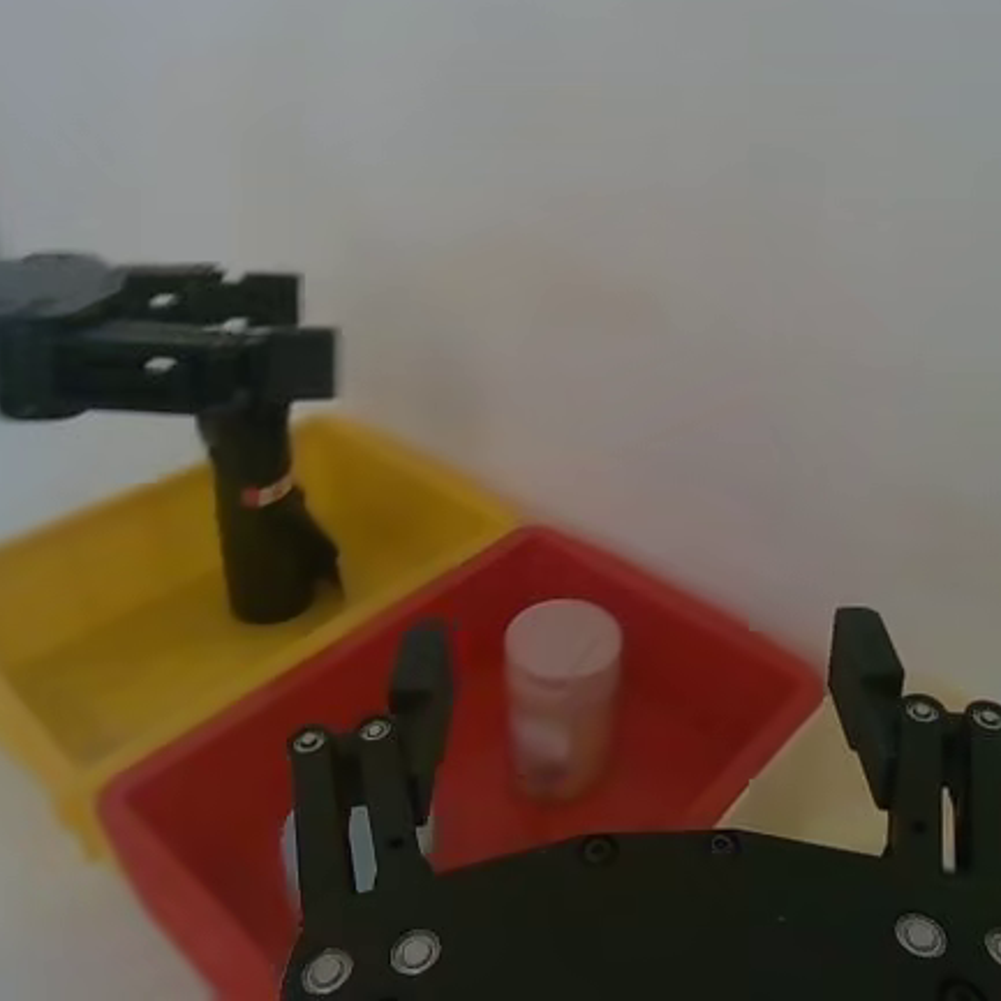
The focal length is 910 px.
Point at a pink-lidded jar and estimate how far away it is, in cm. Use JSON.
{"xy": [562, 643], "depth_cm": 39.0}
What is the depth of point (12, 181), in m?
0.741
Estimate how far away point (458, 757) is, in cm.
43.3
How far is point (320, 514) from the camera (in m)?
0.584
